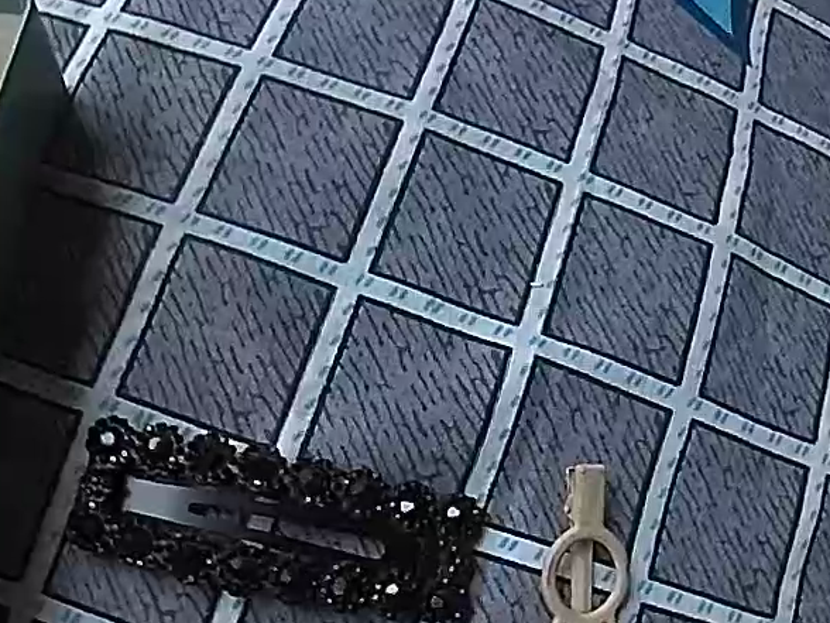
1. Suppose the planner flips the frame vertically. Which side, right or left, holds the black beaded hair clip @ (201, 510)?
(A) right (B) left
B
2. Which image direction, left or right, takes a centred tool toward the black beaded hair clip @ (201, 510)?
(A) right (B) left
B
